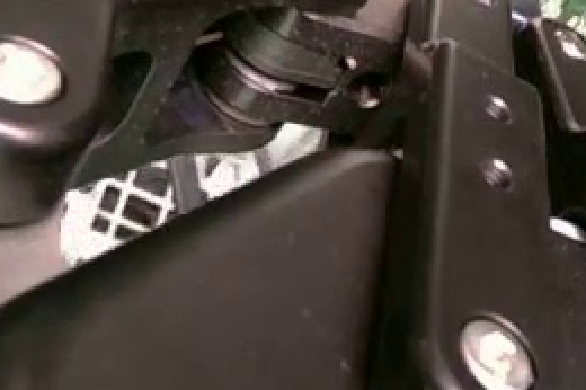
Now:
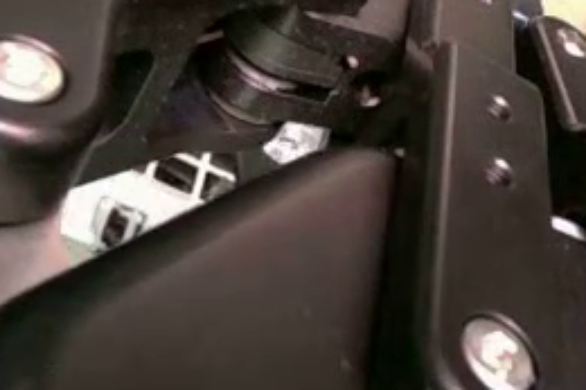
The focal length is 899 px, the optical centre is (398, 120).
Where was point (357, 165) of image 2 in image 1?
on the gripper
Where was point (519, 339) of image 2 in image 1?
on the gripper
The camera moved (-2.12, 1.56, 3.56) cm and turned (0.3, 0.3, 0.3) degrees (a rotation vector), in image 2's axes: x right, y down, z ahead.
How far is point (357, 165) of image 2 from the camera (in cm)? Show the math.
Same point in image 1: it moves with the camera, so can't triangulate
Depth ≈ 9.2 cm
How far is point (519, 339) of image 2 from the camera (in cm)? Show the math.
Same point in image 1: it moves with the camera, so can't triangulate
Depth ≈ 7.2 cm
